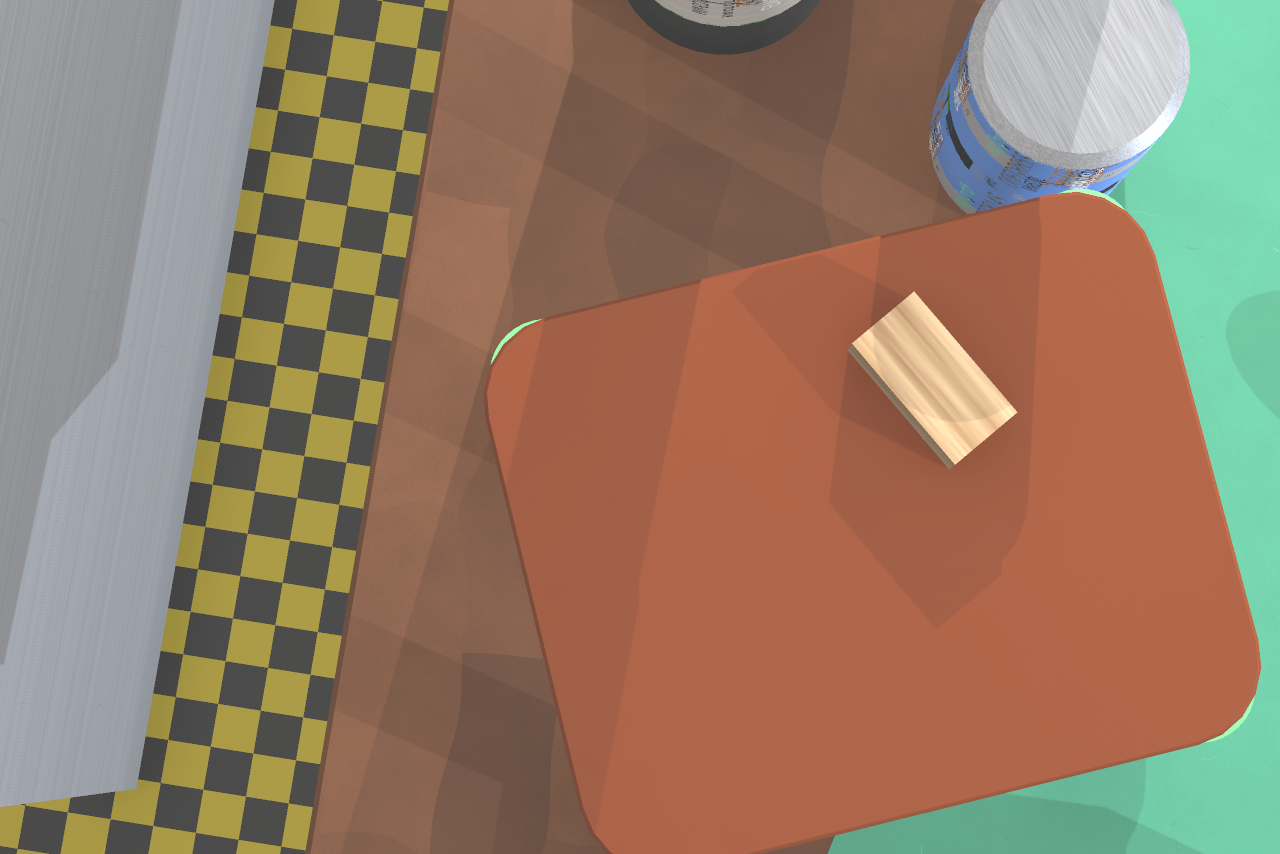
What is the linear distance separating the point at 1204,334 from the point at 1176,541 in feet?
0.748

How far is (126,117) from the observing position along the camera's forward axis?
1403mm

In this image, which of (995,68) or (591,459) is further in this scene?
(995,68)

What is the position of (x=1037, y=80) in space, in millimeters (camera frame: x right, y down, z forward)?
(117, -102, 842)

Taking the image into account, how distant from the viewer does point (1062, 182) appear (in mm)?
863

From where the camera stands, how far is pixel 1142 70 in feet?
2.763

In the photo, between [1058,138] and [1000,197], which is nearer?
[1058,138]

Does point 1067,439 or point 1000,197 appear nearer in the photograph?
point 1067,439

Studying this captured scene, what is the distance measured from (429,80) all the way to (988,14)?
0.967m

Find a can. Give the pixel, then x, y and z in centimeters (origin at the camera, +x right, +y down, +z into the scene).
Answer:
(1056, 97), at (12.3, -9.7, 84.1)

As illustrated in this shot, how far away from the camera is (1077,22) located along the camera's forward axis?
2.767 ft

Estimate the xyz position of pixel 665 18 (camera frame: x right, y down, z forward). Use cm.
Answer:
(0.8, -13.5, 94.1)

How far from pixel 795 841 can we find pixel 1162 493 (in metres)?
0.132

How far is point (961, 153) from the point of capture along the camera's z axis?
90.2cm

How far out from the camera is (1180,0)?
0.969 m

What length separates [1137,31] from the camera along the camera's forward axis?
0.843 metres

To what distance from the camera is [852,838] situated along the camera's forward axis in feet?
3.084
